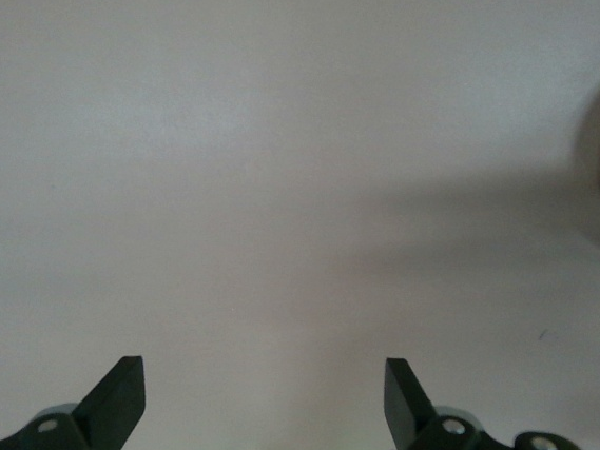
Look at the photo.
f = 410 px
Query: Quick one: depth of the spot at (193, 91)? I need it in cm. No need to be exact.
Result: 56 cm
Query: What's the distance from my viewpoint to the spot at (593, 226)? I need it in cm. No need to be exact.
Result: 58 cm
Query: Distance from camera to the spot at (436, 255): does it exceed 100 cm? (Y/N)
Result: N
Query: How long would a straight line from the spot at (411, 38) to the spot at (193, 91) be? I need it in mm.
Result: 301 mm
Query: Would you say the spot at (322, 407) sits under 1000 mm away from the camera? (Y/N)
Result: Y
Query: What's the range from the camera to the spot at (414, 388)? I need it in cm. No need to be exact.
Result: 13 cm
